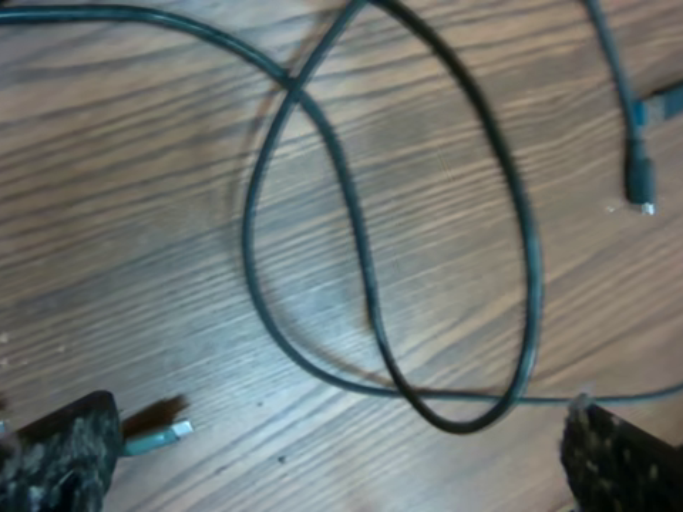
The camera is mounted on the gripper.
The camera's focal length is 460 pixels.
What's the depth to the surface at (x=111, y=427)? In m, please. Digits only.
0.093
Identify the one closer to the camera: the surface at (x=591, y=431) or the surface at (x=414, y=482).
surface at (x=591, y=431)
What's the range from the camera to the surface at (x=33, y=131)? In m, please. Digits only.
0.155
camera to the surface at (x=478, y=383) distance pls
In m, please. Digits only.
0.261
